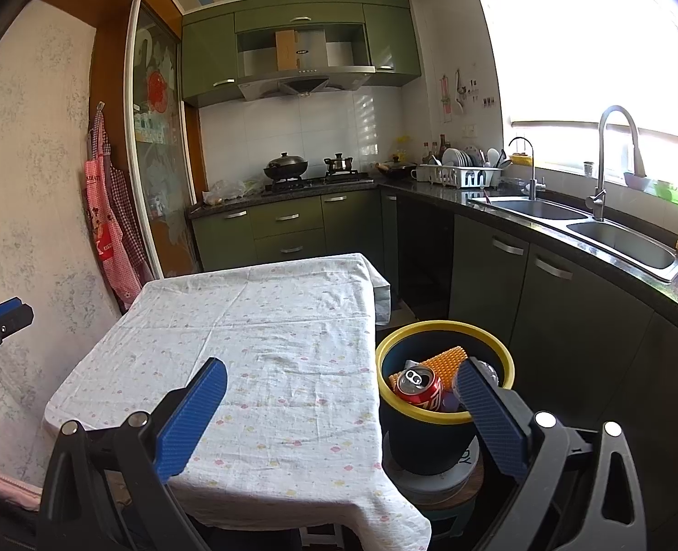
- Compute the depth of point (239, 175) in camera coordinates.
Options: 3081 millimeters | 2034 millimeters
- 2034 millimeters
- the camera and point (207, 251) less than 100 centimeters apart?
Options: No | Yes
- No
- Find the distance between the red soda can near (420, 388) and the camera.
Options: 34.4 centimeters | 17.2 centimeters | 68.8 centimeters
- 34.4 centimeters
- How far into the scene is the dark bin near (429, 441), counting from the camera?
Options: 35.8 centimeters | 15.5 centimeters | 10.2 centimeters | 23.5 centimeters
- 35.8 centimeters
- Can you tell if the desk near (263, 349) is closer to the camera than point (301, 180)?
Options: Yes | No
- Yes
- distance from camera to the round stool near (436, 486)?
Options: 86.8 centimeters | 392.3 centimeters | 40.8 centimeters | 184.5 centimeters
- 40.8 centimeters
